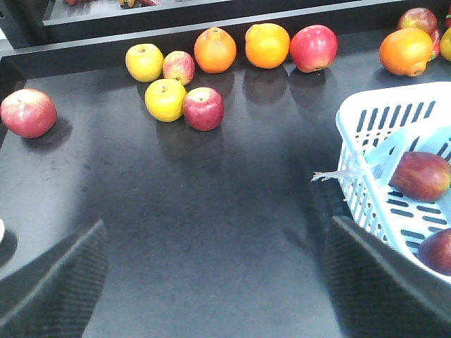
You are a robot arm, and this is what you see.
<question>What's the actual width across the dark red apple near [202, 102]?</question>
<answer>~7.1 centimeters</answer>
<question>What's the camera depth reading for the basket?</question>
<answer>~37.3 centimeters</answer>
